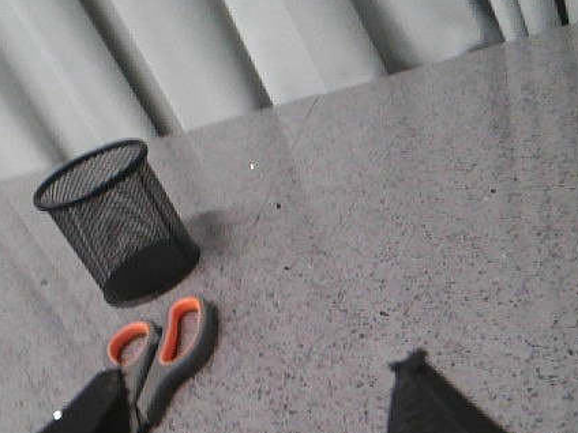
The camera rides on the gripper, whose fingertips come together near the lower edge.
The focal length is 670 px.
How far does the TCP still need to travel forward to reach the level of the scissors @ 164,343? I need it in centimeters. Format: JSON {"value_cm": 27.5}
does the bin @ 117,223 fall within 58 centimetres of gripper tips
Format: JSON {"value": true}
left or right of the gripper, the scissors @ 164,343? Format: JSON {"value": "left"}
